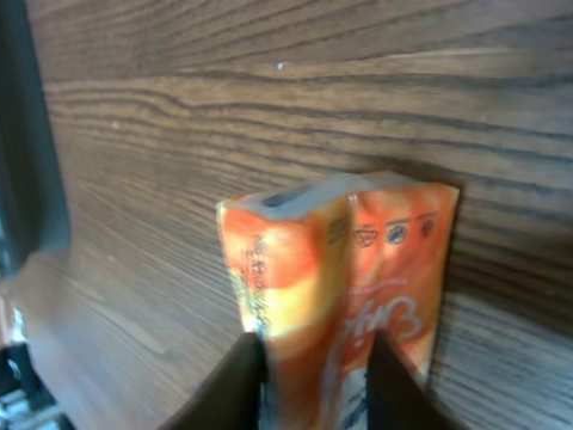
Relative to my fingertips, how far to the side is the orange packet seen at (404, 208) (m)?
0.023 m right.
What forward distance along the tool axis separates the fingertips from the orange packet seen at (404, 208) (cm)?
1.1 cm.
